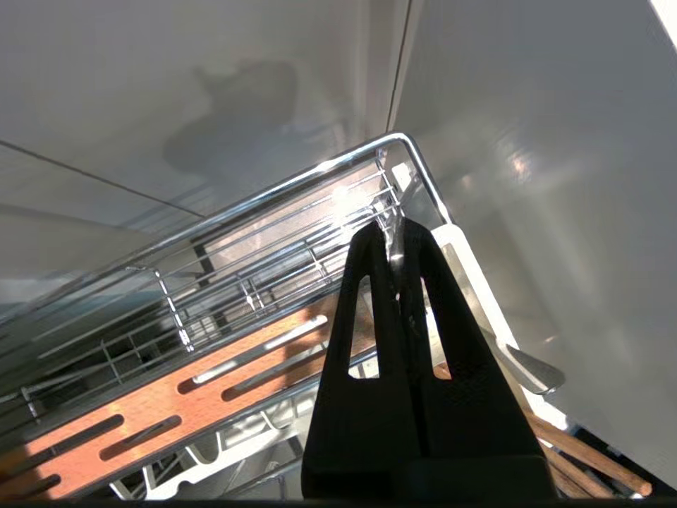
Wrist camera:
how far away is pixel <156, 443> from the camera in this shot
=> 0.336 meters.
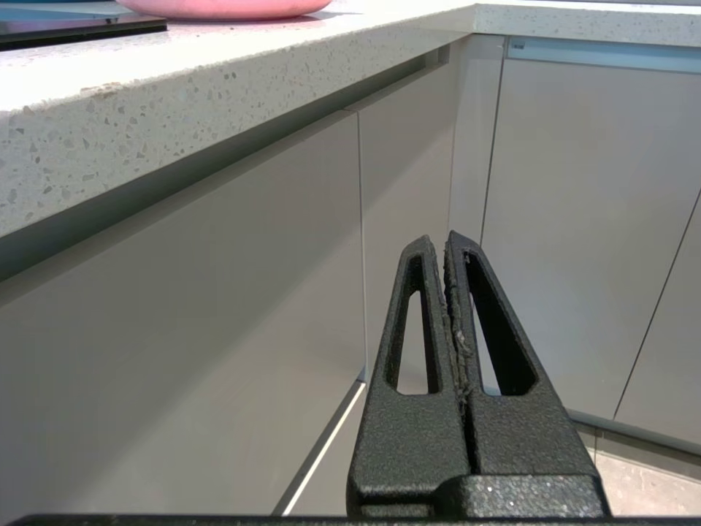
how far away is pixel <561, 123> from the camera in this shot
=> 0.678 meters.
